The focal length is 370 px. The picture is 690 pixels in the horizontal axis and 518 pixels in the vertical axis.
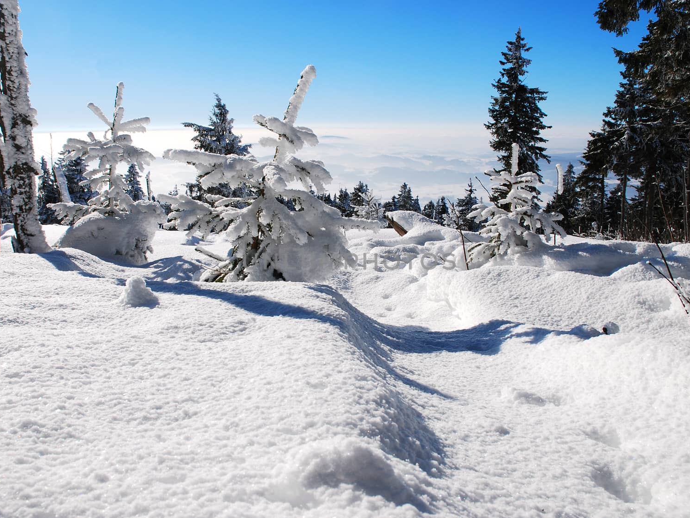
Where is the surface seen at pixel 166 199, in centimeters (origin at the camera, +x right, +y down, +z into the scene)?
(-263, -88, 556)

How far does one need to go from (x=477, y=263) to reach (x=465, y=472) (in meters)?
7.15

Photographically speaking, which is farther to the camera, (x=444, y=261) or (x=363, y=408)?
(x=444, y=261)

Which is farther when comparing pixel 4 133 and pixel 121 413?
pixel 4 133

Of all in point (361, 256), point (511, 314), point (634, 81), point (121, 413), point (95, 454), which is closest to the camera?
point (95, 454)

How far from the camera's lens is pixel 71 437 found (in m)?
1.65

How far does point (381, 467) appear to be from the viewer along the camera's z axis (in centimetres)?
155

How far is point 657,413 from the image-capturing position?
8.38ft

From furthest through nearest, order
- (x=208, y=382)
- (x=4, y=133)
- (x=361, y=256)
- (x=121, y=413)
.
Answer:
(x=361, y=256), (x=4, y=133), (x=208, y=382), (x=121, y=413)

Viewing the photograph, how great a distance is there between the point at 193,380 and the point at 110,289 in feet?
7.60

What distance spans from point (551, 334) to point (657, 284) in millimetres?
2076

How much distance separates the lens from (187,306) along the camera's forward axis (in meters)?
3.46

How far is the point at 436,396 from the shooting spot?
2815 millimetres

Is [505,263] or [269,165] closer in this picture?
[269,165]

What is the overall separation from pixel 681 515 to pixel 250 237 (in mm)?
5101

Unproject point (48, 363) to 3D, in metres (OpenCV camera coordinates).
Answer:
(-1.71, 0.60, 2.18)

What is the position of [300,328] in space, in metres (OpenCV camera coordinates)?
(-0.36, 0.56, 3.02)

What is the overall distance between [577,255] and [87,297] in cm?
749

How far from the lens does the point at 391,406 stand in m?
2.13

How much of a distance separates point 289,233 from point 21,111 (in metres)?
6.39

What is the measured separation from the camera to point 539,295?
5.39 metres

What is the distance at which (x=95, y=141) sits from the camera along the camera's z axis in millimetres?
10121

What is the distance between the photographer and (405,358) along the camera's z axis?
3.75 metres
